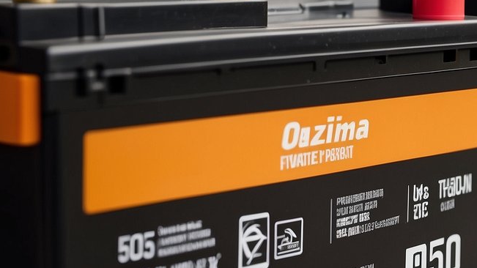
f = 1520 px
Q: Need depth of the red terminal cap near x=438, y=2 from the camera. In centimeters, please. A rough figure will do.
A: About 71 cm.
Q: Say the depth of the orange label stripe near x=278, y=147. In centimeters, please. A rough figure will do.
A: About 65 cm.
